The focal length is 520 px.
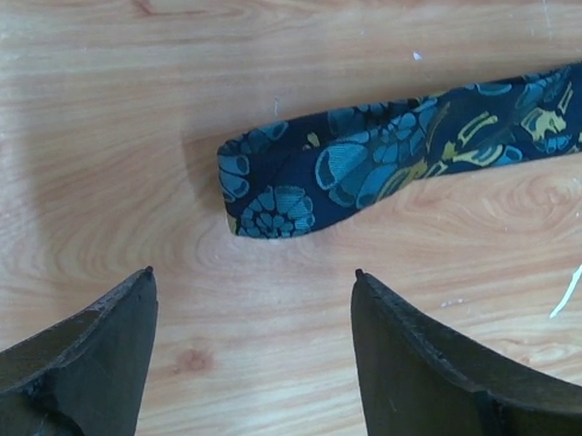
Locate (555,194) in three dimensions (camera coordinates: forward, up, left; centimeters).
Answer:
(27.4, 1.2, -13.6)

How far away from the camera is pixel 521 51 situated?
0.812 feet

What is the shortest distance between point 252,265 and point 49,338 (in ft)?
0.421

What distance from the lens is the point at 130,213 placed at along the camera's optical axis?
194mm

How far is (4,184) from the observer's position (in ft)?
0.573

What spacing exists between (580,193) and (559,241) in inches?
1.07

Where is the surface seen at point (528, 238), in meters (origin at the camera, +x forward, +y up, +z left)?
(0.273, -0.011, -0.122)

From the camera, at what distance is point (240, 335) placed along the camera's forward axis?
0.727 ft

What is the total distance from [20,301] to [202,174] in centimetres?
8.3

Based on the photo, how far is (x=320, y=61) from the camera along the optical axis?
0.211 metres

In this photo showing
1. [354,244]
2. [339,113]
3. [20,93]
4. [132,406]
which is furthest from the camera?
[354,244]

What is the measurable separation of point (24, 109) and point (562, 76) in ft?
0.754

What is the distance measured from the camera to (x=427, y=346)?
3.71 inches

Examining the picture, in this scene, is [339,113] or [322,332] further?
[322,332]

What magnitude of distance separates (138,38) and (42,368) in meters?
0.138

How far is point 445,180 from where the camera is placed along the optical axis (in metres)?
0.246

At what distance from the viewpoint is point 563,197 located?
277 millimetres

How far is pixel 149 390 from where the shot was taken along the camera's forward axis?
0.211 metres

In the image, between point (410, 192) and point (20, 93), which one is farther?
point (410, 192)

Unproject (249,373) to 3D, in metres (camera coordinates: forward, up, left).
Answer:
(0.227, -0.069, 0.018)

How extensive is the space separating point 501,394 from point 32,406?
0.061 metres

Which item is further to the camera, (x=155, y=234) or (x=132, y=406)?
(x=155, y=234)

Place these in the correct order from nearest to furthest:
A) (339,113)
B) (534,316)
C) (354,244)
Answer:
1. (339,113)
2. (354,244)
3. (534,316)
